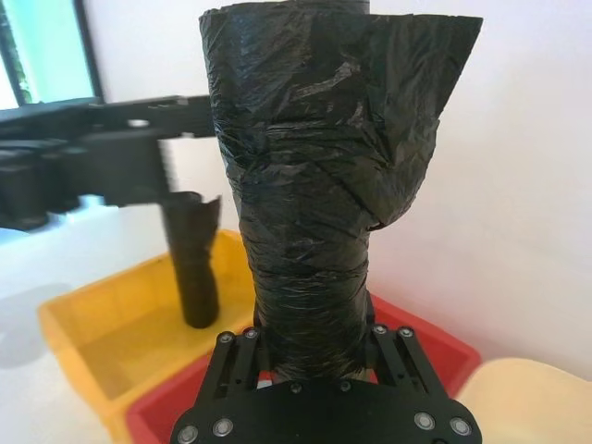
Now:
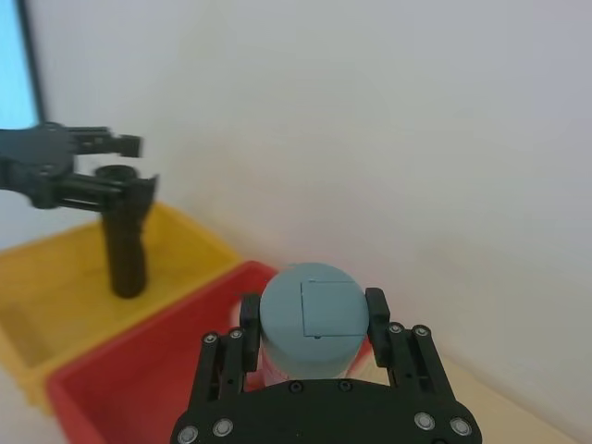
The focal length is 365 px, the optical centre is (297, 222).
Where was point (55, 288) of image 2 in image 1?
[132, 321]
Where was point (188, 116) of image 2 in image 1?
hidden
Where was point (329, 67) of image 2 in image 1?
hidden
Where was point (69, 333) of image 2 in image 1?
[147, 365]
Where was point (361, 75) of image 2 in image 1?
hidden
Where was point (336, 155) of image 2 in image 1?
hidden
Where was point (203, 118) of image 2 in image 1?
hidden
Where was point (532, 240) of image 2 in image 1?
out of view
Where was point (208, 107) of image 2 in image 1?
hidden
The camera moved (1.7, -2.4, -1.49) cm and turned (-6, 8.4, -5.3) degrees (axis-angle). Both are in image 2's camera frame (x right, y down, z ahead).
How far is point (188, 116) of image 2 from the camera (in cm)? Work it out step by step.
Match in image 1: hidden, so can't triangulate
Depth: about 54.0 cm
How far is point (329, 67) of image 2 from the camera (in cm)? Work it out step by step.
Match in image 1: hidden, so can't triangulate
Depth: about 37.1 cm
